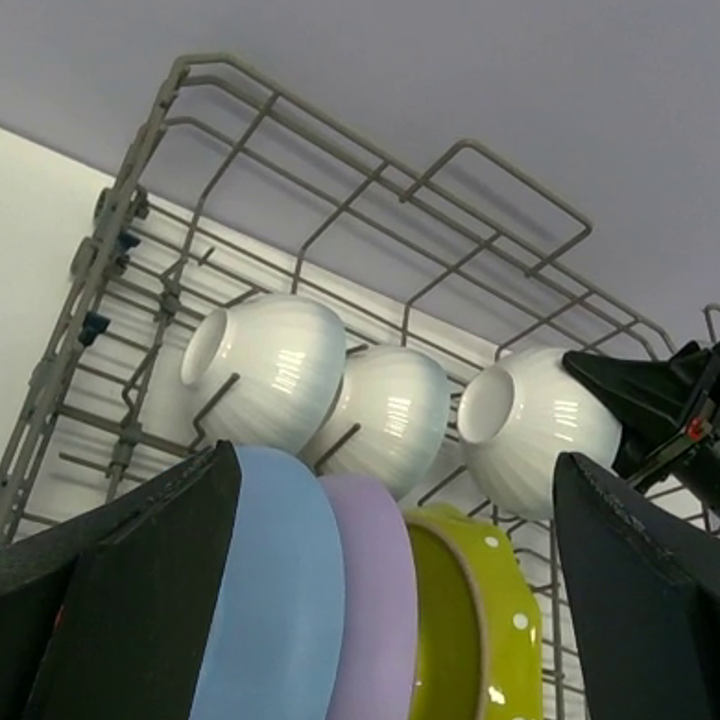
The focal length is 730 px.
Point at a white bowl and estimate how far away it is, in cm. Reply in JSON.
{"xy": [525, 412], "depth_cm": 43.8}
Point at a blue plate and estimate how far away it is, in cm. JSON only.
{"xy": [274, 637], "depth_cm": 26.1}
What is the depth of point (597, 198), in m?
0.542
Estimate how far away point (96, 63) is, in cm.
45.0
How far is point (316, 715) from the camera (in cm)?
25.1
